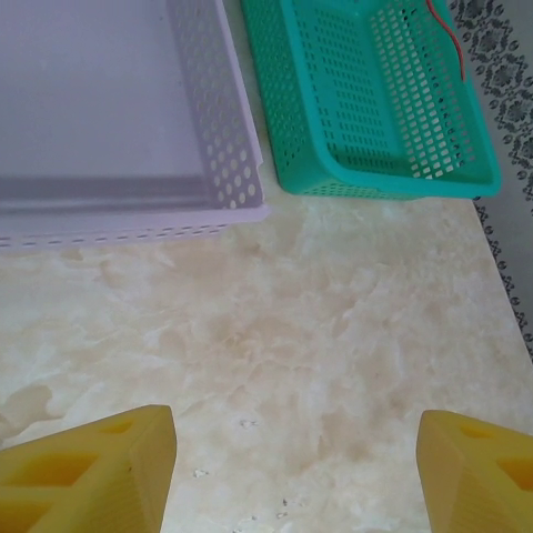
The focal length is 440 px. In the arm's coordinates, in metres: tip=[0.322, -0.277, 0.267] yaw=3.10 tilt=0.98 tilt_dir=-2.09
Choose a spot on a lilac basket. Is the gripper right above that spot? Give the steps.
Lilac basket: at (99, 124)
Where the gripper would land: (81, 435)
Offset right in the image ~ -0.028 m, ignoring height (the point only appears right of the landing spot because of the viewpoint)
Offset up in the image ~ 0.237 m
Image right, in the arm's axes = (cos(yaw), sin(yaw)) = (cos(3.10), sin(3.10)) = (-0.999, 0.042)
Image up, in the arm's axes = (-sin(yaw), cos(yaw)) = (-0.042, -0.999)
Move = offset right * image right + offset up * image up = -0.028 * (-0.999, 0.042) + 0.237 * (-0.042, -0.999) = (0.018, -0.238) m
Goal = tip + move = (0.322, -0.277) + (0.018, -0.238) = (0.340, -0.515) m
Distance to move = sqrt(0.018**2 + (-0.238)**2) = 0.239 m
Lined up (within 0.02 m)? 0.239 >= 0.02, so no
